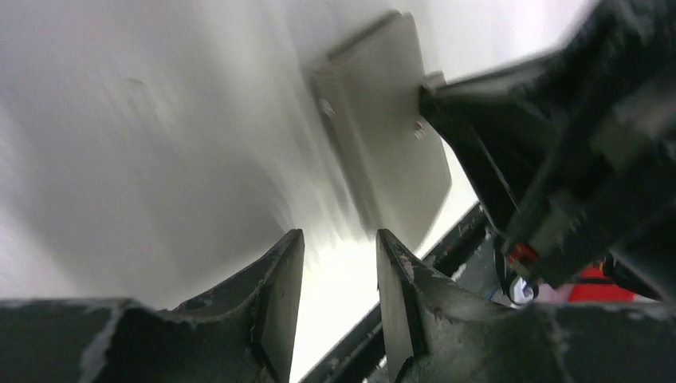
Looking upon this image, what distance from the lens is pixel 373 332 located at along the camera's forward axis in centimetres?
21.2

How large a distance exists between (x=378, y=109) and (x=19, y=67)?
0.122 m

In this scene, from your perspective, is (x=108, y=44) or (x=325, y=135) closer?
(x=108, y=44)

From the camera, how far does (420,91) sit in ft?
0.588

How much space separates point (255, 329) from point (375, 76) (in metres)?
0.122

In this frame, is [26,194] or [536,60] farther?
[536,60]

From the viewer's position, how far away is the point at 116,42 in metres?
0.098

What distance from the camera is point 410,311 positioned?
0.074 meters

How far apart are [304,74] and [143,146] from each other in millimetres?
69

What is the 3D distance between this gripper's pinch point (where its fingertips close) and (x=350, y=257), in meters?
0.039

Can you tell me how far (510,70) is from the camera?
0.415 ft

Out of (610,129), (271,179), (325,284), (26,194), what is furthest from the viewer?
(325,284)

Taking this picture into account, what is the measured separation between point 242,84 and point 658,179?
0.393ft

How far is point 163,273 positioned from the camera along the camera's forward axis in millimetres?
117

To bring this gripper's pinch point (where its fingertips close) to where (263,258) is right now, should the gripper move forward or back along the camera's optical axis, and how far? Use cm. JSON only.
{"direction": "back", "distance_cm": 4.3}

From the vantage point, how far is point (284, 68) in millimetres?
137

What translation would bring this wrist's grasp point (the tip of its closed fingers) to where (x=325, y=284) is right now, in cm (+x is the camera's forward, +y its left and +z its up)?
(2.5, 0.7, -2.8)

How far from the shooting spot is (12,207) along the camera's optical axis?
88mm

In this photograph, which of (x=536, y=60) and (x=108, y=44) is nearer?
(x=108, y=44)

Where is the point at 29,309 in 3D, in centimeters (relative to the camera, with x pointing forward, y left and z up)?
(3.3, 3.0, -1.1)

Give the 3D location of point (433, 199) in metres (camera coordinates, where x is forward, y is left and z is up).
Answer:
(0.208, -0.054, -0.004)

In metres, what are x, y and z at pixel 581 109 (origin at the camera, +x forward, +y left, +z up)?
(0.074, -0.052, 0.018)

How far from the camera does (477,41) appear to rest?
0.241 metres

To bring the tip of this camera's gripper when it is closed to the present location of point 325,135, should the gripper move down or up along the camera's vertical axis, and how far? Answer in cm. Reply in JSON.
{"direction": "up", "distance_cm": 4.5}

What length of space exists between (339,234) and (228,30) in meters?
0.104

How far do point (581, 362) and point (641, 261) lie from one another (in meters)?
0.077

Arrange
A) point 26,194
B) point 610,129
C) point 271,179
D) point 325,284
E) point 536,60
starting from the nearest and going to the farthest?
point 610,129
point 26,194
point 536,60
point 271,179
point 325,284
